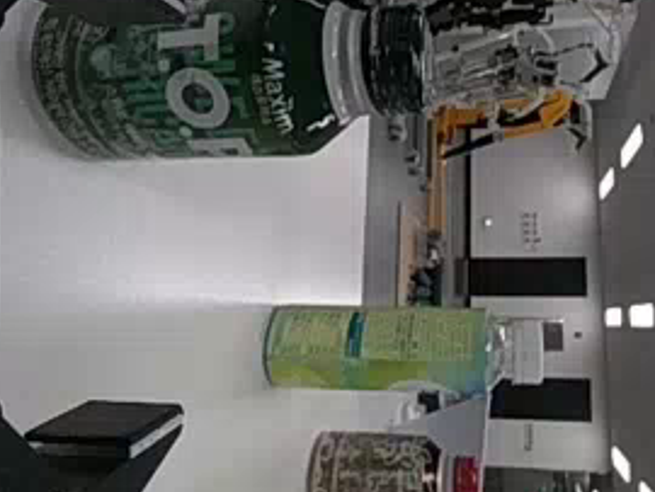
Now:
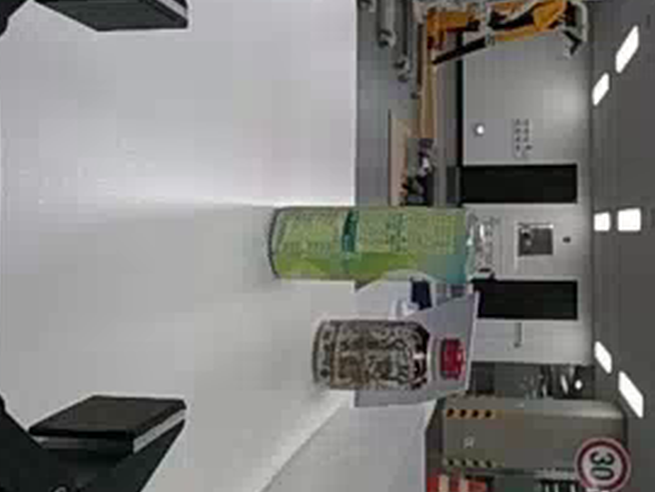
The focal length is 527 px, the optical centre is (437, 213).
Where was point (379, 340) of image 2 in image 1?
[384, 458]
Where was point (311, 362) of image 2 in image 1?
[306, 483]
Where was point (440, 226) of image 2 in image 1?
[456, 330]
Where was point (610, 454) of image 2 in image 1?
out of view
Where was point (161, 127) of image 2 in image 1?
[152, 218]
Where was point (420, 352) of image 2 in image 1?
[430, 473]
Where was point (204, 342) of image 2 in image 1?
[180, 468]
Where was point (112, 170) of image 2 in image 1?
[88, 266]
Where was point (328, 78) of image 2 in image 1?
[339, 169]
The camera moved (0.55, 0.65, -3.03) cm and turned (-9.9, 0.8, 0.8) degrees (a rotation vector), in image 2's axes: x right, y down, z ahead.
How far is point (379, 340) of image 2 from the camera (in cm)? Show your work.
In image 1: (384, 458)
Lens distortion: small
With the camera's turn undone = (384, 458) rotated by (9.9, -0.8, -0.8) degrees = (383, 356)
Shift in y = 356 − 340 = 16 px
Pixels from centre = 356 − 213 = 143 px
Depth = (focal length × move down − pixels from centre × move ahead) / shift = (527 × 0.65 − 143 × (-3.03)) / 16 = (342.55 − (-433.29)) / 16 = 775.84 / 16 = 48.5 cm
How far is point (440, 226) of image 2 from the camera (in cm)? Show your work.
In image 1: (456, 330)
Lens distortion: small
With the camera's turn undone = (456, 330) rotated by (9.9, -0.8, -0.8) degrees = (449, 237)
Shift in y = 237 − 226 = 11 px
Pixels from centre = 237 − 213 = 24 px
Depth = (focal length × move down − pixels from centre × move ahead) / shift = (527 × 0.65 − 24 × (-3.03)) / 11 = (342.55 − (-72.72)) / 11 = 415.27 / 11 = 37.8 cm
